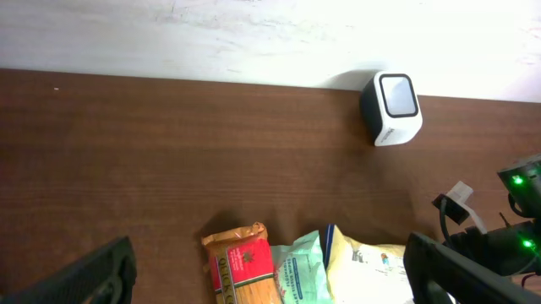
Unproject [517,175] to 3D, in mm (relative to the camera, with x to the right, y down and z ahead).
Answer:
(302, 27, 334)

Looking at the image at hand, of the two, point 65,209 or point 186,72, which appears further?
point 186,72

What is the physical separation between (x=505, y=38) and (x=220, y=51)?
53.5 centimetres

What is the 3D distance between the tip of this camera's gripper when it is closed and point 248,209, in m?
0.336

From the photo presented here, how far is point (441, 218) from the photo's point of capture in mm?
407

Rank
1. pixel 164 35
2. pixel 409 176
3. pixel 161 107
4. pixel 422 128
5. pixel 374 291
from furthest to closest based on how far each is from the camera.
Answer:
pixel 422 128, pixel 409 176, pixel 161 107, pixel 164 35, pixel 374 291

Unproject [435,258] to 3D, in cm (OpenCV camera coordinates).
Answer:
(4.4, 2.9, 7.4)

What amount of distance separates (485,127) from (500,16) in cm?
26.3

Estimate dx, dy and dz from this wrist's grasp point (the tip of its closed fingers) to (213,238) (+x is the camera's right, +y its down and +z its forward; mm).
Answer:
(-77, 80, 271)

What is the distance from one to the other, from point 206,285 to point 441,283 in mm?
349

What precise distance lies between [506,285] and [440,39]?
567 millimetres

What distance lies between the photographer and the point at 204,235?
39.3 cm

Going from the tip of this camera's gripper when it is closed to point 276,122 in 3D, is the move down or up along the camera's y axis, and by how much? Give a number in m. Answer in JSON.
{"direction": "up", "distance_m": 0.091}

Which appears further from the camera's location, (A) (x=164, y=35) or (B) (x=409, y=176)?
(B) (x=409, y=176)

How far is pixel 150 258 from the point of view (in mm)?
364

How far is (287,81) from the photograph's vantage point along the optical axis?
1.858 ft

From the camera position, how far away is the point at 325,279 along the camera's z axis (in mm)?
358

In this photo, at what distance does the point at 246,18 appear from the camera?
43.4 cm

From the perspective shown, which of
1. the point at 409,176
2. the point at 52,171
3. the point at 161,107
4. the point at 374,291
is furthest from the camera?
the point at 409,176

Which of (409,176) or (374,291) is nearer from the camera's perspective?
(374,291)

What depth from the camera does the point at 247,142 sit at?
0.486 m

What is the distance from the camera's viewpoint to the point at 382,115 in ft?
1.614

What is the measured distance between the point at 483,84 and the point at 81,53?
834 mm

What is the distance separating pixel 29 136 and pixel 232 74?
13.46 inches

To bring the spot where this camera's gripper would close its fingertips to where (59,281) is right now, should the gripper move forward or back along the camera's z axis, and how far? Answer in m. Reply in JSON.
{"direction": "back", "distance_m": 0.026}

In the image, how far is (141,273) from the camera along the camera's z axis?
354 mm

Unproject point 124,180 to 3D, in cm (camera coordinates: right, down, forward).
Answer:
(-22.1, 4.1, 41.0)
